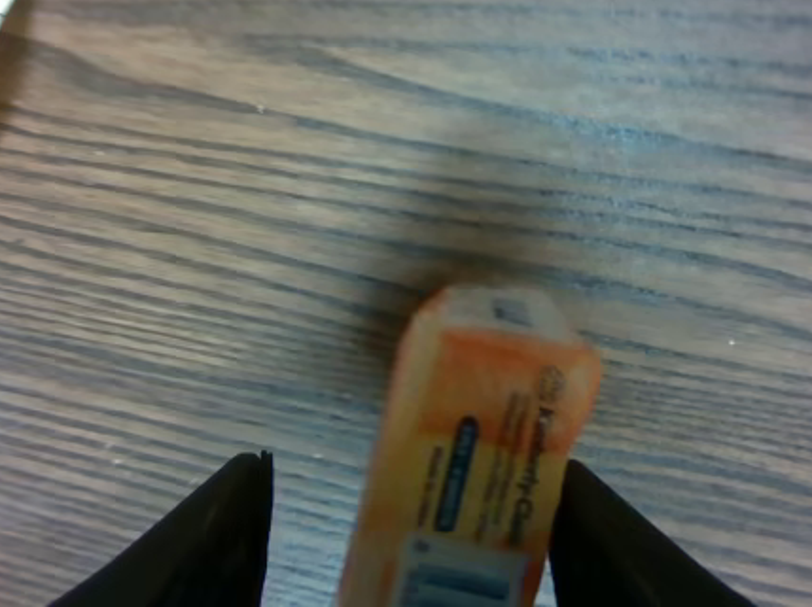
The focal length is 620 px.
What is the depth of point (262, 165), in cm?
13.2
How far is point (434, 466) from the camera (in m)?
0.077
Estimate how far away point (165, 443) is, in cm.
13.8
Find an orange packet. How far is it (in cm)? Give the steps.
Location: (496, 373)
Edge pixels: (382, 433), (562, 479)
Apparent size = sqrt((562 - 382)^2 + (479 - 433)^2) = 186 px
Real size ≈ 2.4 cm
Depth = focal length * real size / apparent size = 620 * 2.4 / 186 = 8.0 cm
